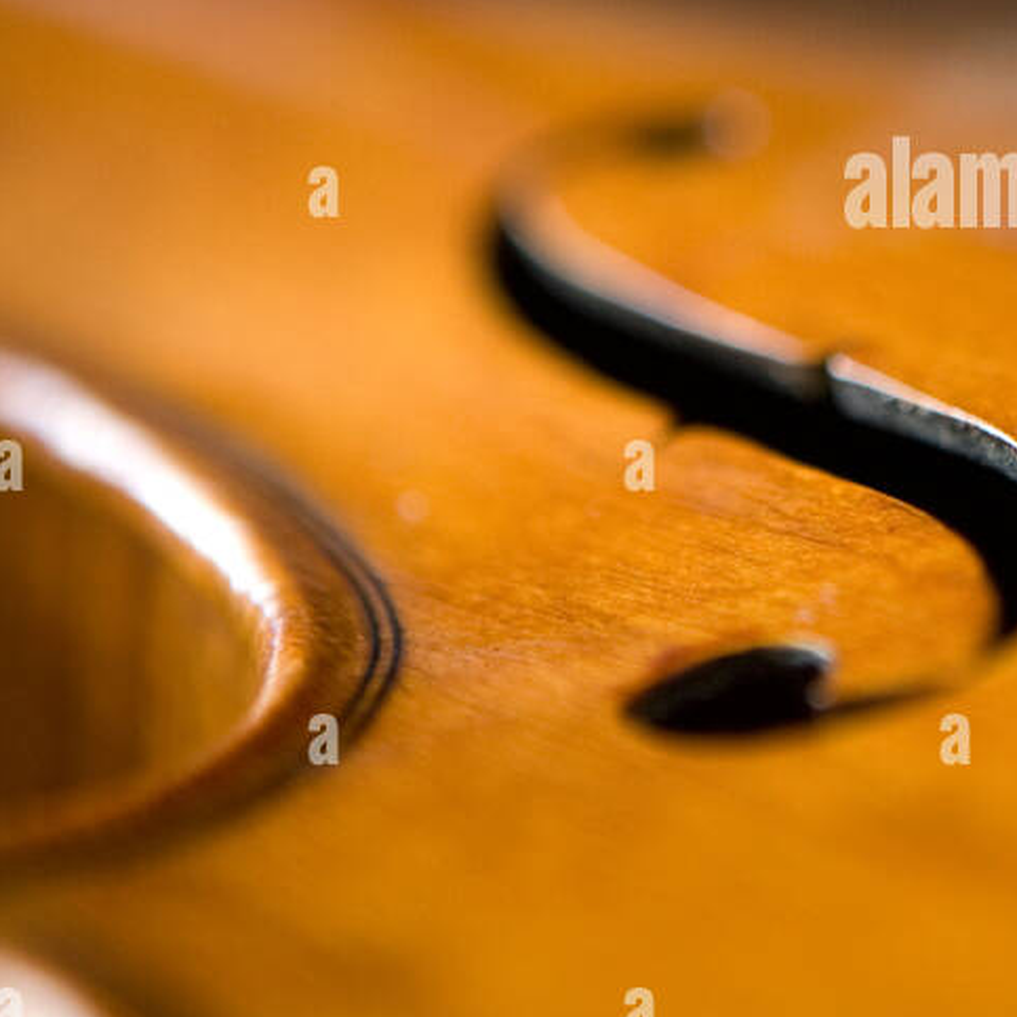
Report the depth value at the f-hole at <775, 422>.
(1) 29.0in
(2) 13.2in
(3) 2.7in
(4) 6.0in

(4)

